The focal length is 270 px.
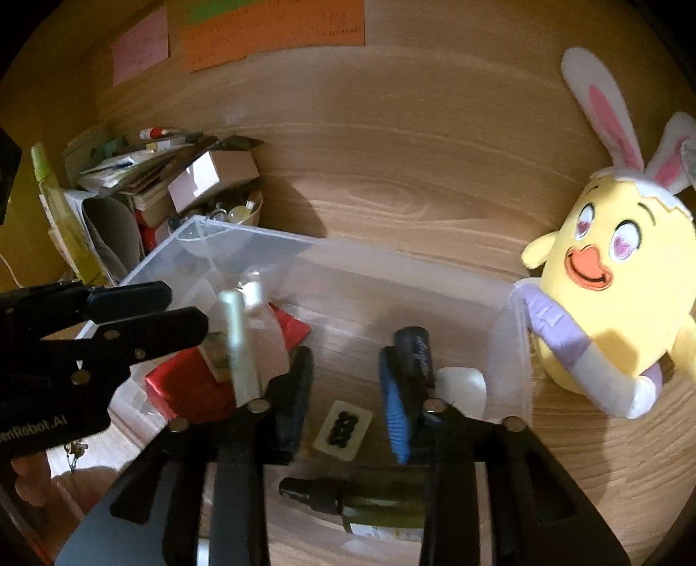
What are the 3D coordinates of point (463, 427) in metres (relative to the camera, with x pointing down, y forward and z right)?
(0.039, 0.062, 0.034)

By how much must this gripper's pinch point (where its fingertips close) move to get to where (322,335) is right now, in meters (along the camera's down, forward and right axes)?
(0.001, 0.081, -0.018)

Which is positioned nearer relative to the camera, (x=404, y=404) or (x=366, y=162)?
(x=404, y=404)

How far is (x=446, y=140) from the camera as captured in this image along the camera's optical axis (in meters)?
0.198

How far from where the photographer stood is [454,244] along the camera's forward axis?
26.4cm

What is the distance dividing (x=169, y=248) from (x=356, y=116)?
0.644 feet

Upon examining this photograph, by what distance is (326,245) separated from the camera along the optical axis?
17.2 centimetres

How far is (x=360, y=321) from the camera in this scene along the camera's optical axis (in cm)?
21.4

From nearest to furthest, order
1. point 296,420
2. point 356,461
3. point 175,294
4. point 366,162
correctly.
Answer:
point 296,420
point 356,461
point 175,294
point 366,162

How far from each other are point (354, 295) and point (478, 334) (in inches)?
3.87

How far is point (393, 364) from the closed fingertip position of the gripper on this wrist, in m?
0.034

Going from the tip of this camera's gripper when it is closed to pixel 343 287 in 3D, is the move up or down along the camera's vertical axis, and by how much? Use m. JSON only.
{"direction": "up", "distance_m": 0.038}

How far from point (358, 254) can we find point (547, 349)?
15.4cm

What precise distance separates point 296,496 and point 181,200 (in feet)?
0.891

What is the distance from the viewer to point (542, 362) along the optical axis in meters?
0.167

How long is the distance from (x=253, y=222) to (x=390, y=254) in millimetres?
160

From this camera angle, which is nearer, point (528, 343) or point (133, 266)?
point (528, 343)

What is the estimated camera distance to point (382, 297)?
188mm

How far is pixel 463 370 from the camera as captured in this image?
0.147m

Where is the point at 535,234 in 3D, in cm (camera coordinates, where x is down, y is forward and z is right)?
(-5.7, 22.1, 19.8)

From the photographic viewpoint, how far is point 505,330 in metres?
0.147

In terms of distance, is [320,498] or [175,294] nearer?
[320,498]

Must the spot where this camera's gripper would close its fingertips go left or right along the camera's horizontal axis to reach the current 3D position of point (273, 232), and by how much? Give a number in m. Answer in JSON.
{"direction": "left", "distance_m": 0.050}

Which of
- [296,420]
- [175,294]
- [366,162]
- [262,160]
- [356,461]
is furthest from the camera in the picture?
[262,160]

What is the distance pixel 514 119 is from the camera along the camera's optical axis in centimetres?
15.9

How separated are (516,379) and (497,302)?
6.0 cm

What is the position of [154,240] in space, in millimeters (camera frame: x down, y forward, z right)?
(-54, 241, -210)
